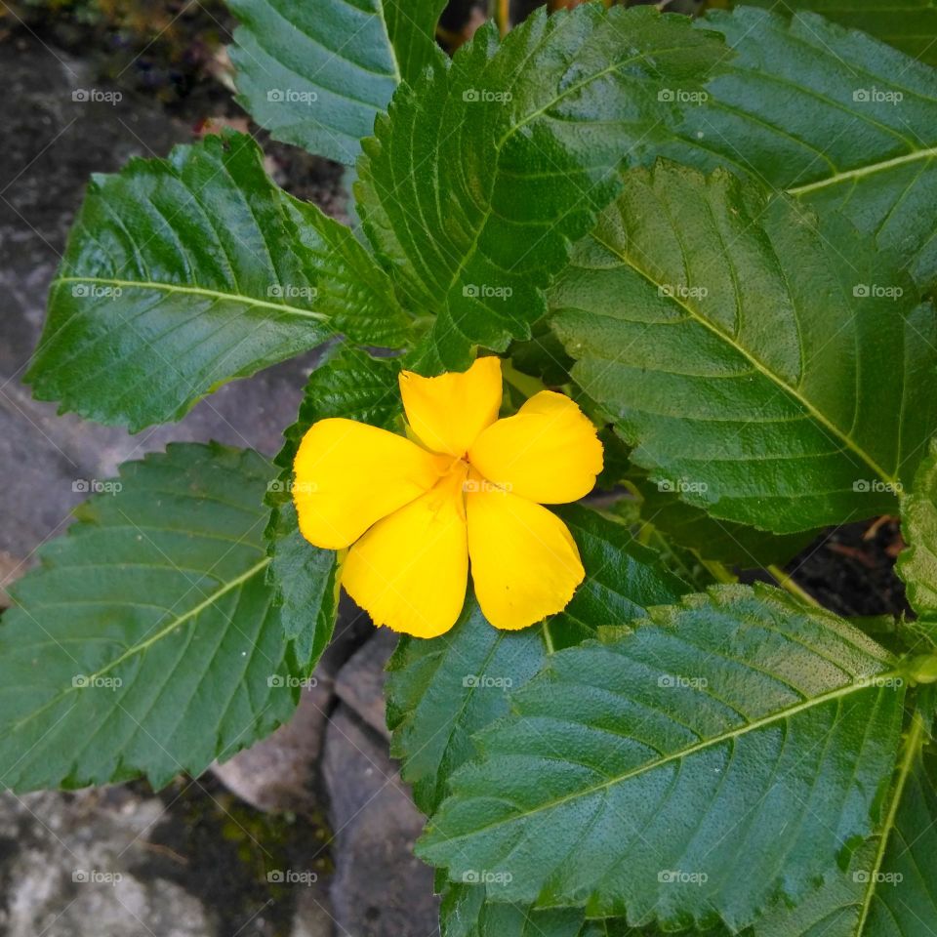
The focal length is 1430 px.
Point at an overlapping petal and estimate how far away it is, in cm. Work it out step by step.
Location: (414, 562)
Edge pixels: (387, 625), (463, 467)
Size in pixels = √((463 - 387)² + (625 - 467)²) = 175 px
Physical size ≈ 3.1 cm
Depth = focal length × physical size / size in pixels = 1430 × 3.1 / 175 = 25.3 cm
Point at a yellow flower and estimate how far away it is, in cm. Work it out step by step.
Location: (451, 501)
Edge pixels: (299, 518), (591, 486)
Size in pixels = √((591 - 299)² + (518 - 486)²) = 294 px
Physical size ≈ 5.2 cm
Depth = focal length × physical size / size in pixels = 1430 × 5.2 / 294 = 25.3 cm
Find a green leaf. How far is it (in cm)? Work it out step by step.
Location: (679, 765)
Edge pixels: (422, 855), (902, 687)
Size in pixels = √((902 - 422)² + (855 - 687)²) = 509 px
Physical size ≈ 8.3 cm
Depth = focal length × physical size / size in pixels = 1430 × 8.3 / 509 = 23.3 cm
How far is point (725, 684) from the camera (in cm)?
23.5
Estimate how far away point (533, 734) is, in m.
0.23
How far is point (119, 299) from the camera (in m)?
0.27
